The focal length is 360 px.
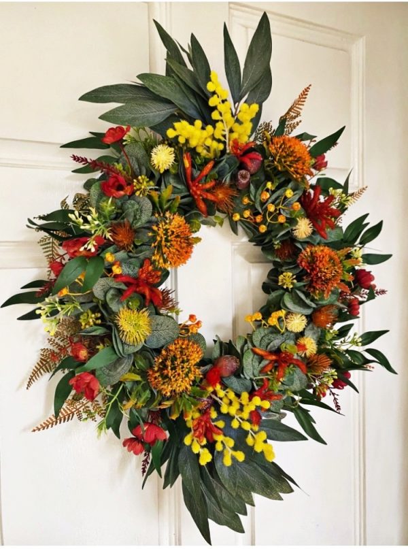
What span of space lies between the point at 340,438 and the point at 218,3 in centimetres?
106

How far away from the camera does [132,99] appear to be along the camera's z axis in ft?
2.06

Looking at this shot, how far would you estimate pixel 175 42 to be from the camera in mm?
681

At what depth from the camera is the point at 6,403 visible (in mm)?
666

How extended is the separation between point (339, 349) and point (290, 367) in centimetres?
15

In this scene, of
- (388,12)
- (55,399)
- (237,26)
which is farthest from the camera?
(388,12)

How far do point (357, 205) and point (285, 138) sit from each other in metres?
0.36

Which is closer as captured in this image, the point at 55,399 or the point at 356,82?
the point at 55,399

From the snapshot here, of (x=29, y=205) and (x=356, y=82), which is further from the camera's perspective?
(x=356, y=82)

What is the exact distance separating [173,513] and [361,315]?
65 cm

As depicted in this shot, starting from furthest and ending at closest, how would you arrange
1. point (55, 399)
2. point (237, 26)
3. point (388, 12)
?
1. point (388, 12)
2. point (237, 26)
3. point (55, 399)

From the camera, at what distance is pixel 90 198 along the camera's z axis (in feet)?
2.01

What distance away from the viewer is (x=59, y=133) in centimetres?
67

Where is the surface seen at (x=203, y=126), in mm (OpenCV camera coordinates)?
(-1, -280, 688)

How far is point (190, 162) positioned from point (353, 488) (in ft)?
3.09

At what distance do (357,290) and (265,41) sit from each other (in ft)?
1.69

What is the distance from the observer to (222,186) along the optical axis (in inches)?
26.5

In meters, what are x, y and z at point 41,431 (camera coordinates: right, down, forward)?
(-0.31, 0.30, 0.69)

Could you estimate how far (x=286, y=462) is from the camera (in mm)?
889

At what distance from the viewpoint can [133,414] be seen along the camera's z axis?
0.65 meters

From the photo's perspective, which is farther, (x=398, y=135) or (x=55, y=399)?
(x=398, y=135)

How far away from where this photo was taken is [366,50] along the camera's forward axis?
0.90 m

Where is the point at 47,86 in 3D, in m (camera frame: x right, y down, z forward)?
(-0.28, -0.34, 0.66)
